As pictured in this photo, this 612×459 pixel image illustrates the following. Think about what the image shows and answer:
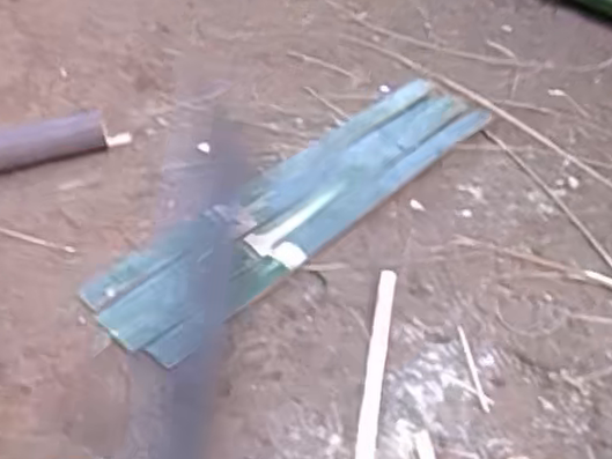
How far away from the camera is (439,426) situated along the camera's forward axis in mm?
606

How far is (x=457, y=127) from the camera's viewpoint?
898mm

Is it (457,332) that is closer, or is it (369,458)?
(369,458)

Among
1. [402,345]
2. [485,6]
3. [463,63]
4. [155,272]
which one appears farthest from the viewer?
[485,6]

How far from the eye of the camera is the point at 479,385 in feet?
2.07

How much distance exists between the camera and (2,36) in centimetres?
109.2

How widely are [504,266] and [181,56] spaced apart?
21.79 inches

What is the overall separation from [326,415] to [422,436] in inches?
3.09

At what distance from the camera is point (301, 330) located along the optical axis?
2.243 ft

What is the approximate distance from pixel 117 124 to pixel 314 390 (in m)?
0.45

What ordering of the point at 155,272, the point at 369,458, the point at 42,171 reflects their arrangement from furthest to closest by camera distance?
the point at 42,171, the point at 155,272, the point at 369,458

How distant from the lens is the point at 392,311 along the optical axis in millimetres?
685

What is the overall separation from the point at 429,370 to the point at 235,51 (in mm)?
571

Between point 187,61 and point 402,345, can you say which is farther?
point 187,61

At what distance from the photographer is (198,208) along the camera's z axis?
820mm

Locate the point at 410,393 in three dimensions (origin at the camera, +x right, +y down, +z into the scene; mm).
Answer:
(86, 135, 627)

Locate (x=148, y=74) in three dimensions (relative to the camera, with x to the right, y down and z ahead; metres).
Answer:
(-0.203, -0.200, 1.020)

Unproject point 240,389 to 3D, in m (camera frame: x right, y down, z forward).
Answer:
(-0.056, 0.136, 0.655)

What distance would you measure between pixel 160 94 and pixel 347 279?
0.40m

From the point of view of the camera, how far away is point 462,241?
2.502 ft

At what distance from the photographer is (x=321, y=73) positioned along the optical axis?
3.297 feet

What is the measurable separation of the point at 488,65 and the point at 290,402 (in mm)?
564

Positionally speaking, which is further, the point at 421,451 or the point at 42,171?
the point at 42,171
